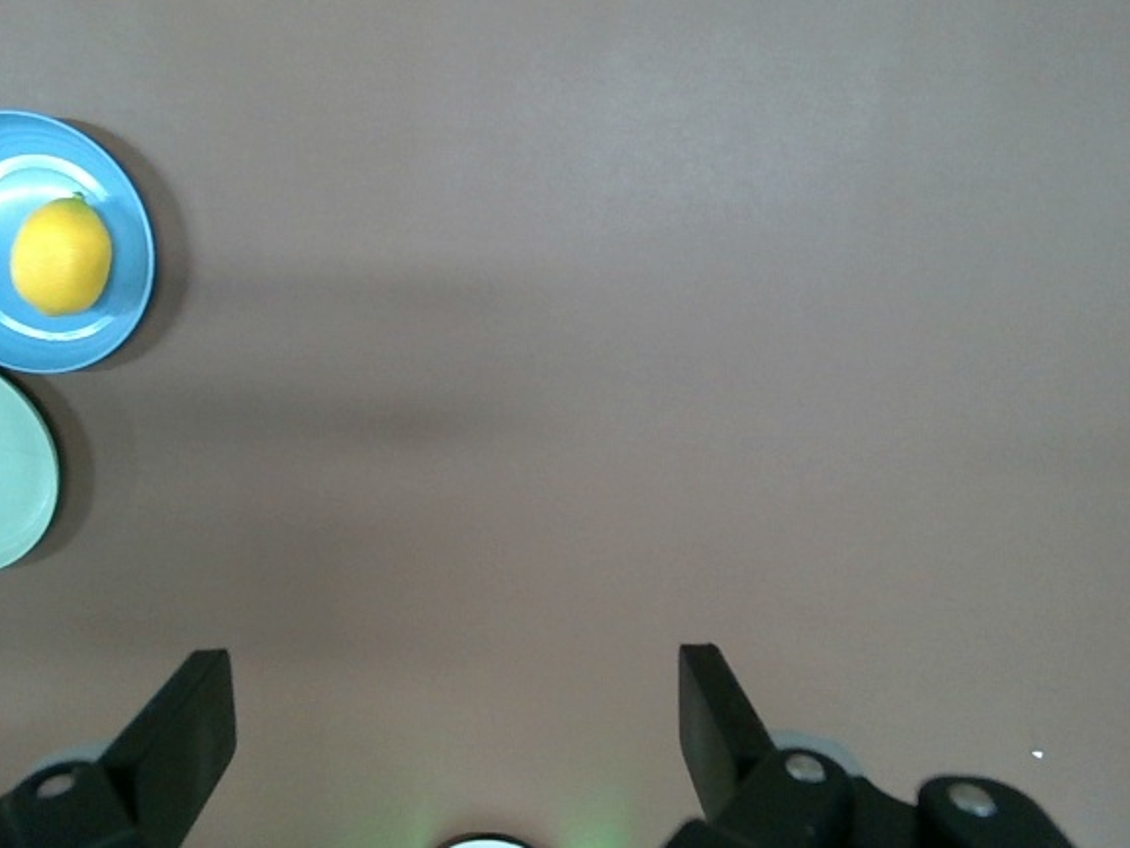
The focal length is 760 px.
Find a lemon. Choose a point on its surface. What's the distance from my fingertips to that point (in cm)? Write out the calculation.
Where the fingertips would meet: pixel (458, 657), depth ≈ 16.4 cm
Lemon: pixel (63, 255), depth ≈ 53.7 cm
Forward = object depth − fingertip depth = 53.7 − 16.4 = 37.3 cm
Right of the fingertips ≈ -30.7 cm
Down from the fingertips ≈ -14.9 cm
Distance = √(forward² + right² + down²) = √(37.3² + (-30.7)² + (-14.9)²) = 50.6 cm
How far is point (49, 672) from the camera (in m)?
0.71
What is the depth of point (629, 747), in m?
0.69
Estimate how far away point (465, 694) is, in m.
0.69
